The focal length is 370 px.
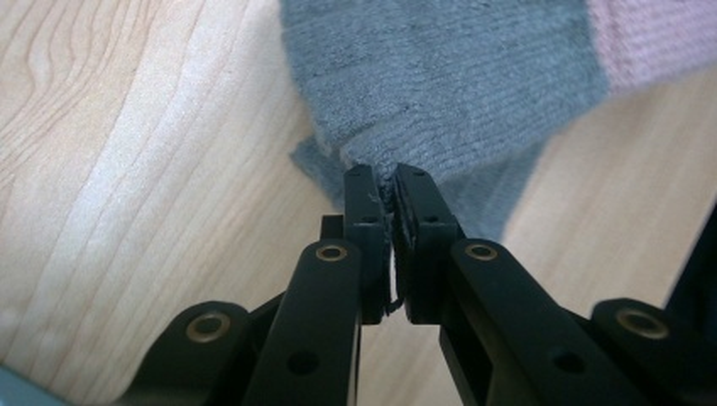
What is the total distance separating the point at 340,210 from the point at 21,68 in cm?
13.3

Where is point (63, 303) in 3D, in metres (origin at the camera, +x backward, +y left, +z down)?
(-0.135, 0.110, 0.037)

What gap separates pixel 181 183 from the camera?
0.14 m

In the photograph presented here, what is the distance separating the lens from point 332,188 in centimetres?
15.0

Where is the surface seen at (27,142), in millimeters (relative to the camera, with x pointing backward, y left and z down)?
(-137, 125, -23)

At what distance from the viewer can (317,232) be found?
0.492 ft

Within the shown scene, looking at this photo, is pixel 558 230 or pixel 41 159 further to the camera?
pixel 558 230

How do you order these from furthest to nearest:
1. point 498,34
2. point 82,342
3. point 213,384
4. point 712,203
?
1. point 712,203
2. point 498,34
3. point 82,342
4. point 213,384

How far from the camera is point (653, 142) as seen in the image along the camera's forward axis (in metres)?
0.18

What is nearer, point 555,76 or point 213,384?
point 213,384

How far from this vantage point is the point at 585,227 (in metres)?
0.17

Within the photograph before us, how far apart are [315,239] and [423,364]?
0.226 feet

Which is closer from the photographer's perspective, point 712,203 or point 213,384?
point 213,384

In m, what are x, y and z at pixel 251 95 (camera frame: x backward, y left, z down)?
(-0.150, 0.044, -0.044)

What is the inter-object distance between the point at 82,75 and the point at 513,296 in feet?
0.56

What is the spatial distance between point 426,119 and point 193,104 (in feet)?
0.30

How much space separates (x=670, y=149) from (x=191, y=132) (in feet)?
0.73

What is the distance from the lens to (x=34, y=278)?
13.4 cm

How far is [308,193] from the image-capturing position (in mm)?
151

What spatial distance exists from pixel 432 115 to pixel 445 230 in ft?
0.24

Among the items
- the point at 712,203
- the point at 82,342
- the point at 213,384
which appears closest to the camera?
the point at 213,384

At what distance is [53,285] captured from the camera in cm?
13.5

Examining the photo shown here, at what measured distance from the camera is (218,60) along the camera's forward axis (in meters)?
0.15
